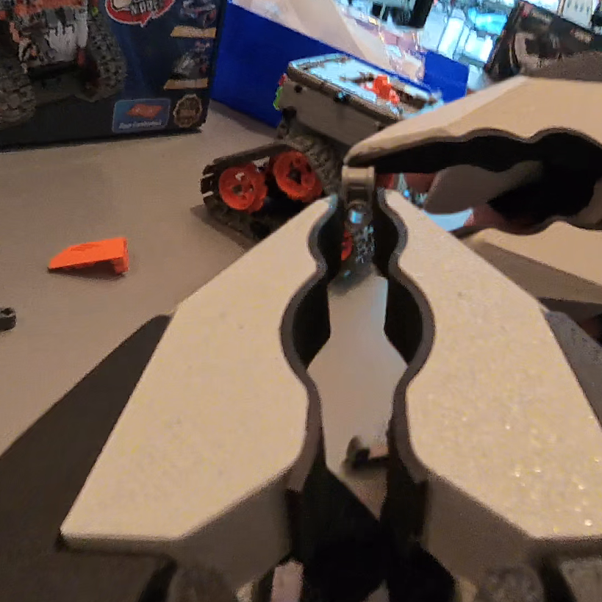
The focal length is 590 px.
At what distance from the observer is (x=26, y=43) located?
0.392 meters

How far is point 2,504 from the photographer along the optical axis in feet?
0.237

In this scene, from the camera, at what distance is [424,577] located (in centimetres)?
22.7

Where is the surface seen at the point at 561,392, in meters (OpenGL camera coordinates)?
(0.036, -0.012, -0.078)

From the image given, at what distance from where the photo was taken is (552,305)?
150mm

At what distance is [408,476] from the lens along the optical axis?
7.2 cm

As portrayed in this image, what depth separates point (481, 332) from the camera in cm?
8.9

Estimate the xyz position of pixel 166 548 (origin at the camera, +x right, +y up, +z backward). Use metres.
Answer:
(-0.013, -0.026, -0.066)

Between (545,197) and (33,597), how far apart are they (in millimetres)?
187

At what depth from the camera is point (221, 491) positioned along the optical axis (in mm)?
71

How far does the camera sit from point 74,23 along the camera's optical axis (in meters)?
0.406

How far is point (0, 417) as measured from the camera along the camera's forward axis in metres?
0.259

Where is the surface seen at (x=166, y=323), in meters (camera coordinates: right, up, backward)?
(-0.020, -0.003, -0.096)
